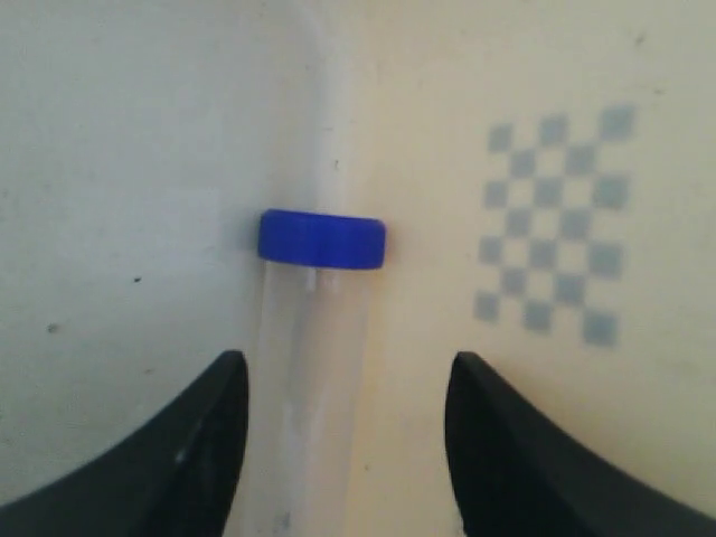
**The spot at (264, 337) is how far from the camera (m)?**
Around 0.15 m.

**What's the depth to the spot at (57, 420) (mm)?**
Around 128 mm.

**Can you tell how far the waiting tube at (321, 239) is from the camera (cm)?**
Around 13 cm.

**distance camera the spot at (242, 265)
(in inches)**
Around 6 in.

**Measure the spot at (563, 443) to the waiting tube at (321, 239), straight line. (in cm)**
Around 7 cm.

